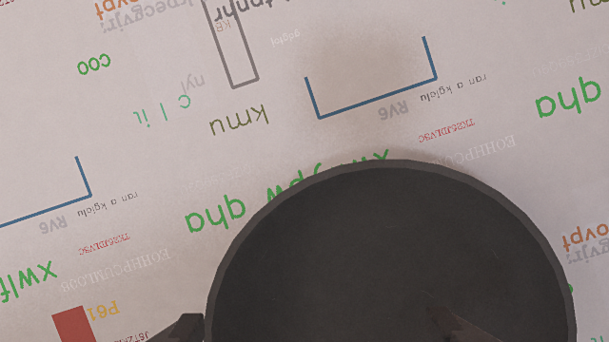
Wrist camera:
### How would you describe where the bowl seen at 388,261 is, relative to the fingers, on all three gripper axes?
3.3 centimetres right; 0.5 centimetres up; 5.3 centimetres forward

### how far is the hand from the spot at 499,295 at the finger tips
8.6 centimetres

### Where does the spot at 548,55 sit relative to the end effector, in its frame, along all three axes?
9.9 centimetres right; 9.3 centimetres up; 5.6 centimetres forward

